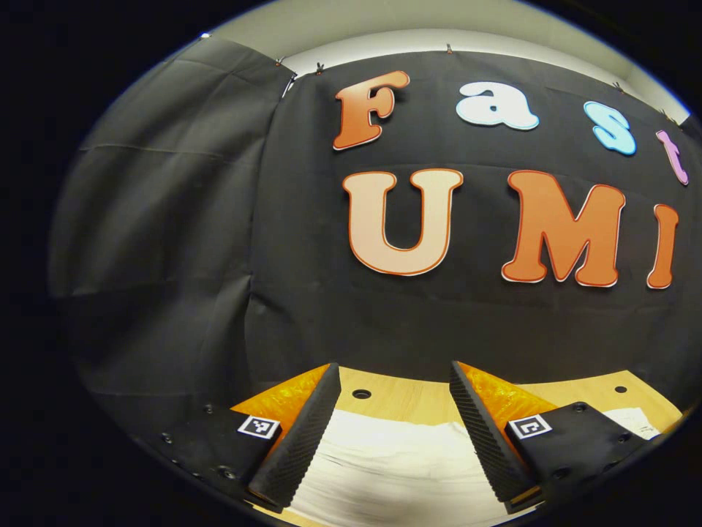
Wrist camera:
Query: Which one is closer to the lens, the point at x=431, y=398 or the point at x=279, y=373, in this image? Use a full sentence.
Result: For the point at x=431, y=398 versus the point at x=279, y=373, closer to the camera is the point at x=431, y=398.
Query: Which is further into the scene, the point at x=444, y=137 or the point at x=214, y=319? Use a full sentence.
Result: Of the point at x=444, y=137 and the point at x=214, y=319, the more remote from the camera is the point at x=214, y=319.
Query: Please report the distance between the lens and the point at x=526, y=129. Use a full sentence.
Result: The point at x=526, y=129 appears at a camera distance of 15.0 inches.
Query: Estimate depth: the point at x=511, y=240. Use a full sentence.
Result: The image puts the point at x=511, y=240 at a depth of 17.5 inches.
